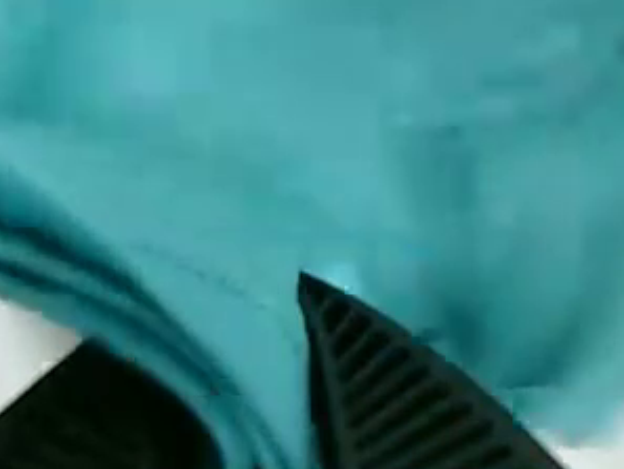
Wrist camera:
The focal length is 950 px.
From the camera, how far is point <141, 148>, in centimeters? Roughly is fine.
About 17 centimeters from the camera.
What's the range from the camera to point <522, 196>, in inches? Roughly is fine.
Maybe 7 inches.
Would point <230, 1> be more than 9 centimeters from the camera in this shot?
yes
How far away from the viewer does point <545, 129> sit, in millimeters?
Depth: 174 millimeters.
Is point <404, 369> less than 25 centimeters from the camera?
yes
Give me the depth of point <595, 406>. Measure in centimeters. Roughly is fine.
19 centimeters.
